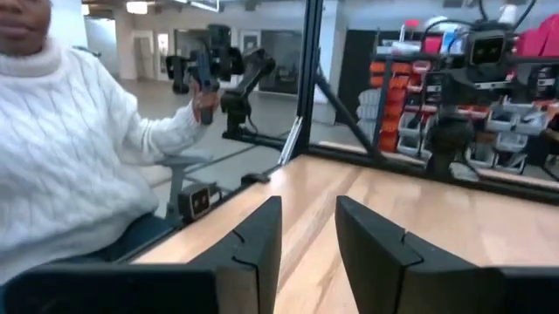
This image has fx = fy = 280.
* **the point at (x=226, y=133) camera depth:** 90.7 centimeters.
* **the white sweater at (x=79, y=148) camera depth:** 51.4 centimeters.
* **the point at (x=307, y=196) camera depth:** 56.1 centimeters.
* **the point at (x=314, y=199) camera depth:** 55.5 centimeters.
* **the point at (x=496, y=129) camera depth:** 185.6 centimeters.
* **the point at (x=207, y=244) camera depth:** 39.5 centimeters.
